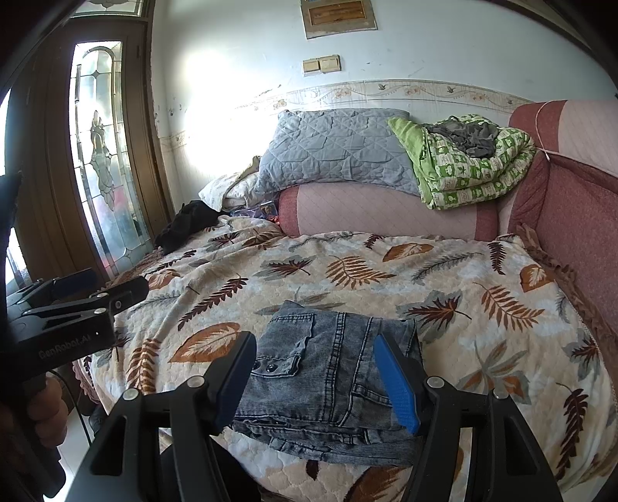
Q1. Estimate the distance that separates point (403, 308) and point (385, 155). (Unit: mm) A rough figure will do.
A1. Estimated: 493 mm.

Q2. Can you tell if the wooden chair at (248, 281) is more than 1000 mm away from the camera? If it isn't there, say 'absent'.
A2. absent

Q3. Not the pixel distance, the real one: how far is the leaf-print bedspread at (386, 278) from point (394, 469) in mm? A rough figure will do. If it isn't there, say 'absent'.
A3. 398 mm

